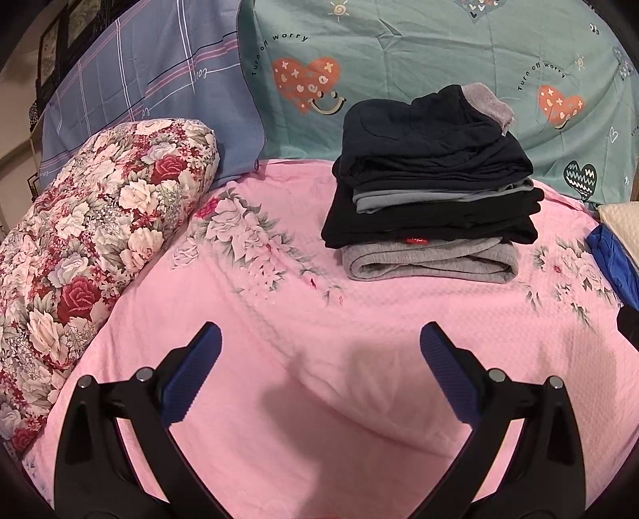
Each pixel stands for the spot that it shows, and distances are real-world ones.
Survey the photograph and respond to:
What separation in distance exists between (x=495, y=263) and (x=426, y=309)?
0.118 m

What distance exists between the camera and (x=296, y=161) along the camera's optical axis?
489 mm

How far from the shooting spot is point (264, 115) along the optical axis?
0.523 m

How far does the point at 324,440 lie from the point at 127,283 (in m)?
0.355

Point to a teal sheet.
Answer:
(419,43)

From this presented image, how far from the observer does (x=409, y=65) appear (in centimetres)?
35.3

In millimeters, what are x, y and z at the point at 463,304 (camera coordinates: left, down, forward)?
(-168, 60, 248)

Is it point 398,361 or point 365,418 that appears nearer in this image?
point 365,418

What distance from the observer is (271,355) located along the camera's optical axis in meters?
0.229

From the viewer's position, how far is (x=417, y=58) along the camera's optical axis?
13.29 inches

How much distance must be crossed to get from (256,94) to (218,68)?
11.9 centimetres

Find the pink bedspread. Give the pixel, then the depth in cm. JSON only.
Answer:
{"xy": [279, 399], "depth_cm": 19.3}

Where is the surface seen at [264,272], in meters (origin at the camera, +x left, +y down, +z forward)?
(0.072, 0.025, 0.317)

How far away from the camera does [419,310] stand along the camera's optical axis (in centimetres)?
25.3

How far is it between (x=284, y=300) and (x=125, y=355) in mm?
229

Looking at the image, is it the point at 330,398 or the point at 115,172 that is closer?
the point at 330,398

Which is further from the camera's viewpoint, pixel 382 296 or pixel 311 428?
pixel 382 296

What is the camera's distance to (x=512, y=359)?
18.4cm

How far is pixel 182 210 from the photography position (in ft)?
1.342
